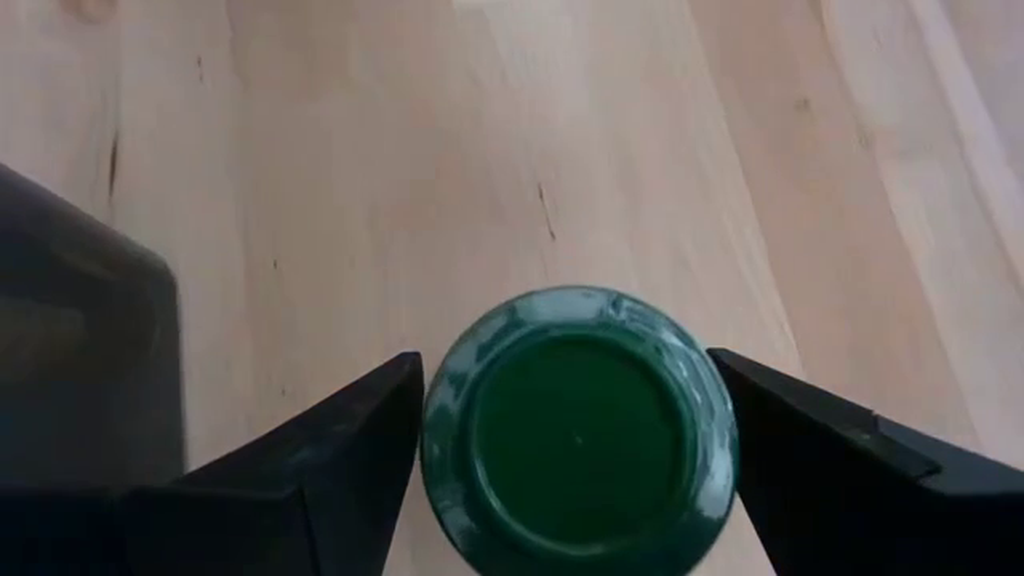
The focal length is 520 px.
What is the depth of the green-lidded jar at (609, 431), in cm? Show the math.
Physical size ≈ 4.6 cm
Opposite edges: (424, 431), (735, 431)
Size in the image = 735 − 424 = 311 px
Depth = focal length × physical size / size in the image = 520 × 4.6 / 311 = 7.7 cm
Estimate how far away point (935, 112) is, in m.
0.192
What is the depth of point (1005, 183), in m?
0.185
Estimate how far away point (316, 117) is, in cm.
20.6
